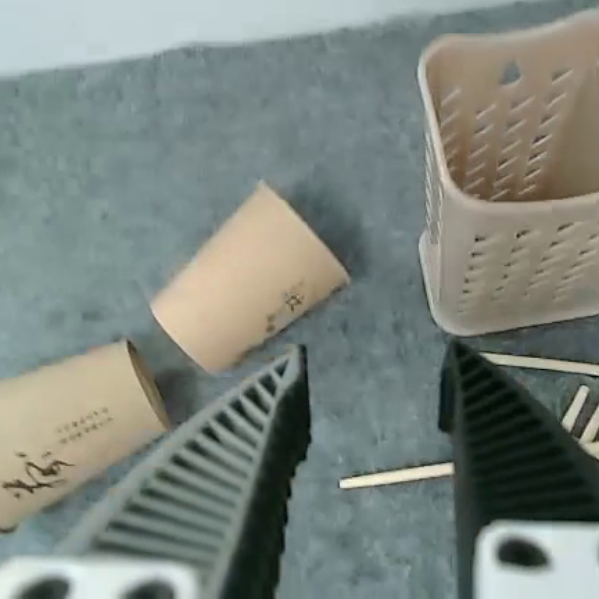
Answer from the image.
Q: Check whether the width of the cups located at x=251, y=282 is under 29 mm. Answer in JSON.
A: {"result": false}
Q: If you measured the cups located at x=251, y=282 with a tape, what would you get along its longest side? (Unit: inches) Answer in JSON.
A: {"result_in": 3.6}
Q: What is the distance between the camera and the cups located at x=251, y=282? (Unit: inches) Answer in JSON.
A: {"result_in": 12.5}
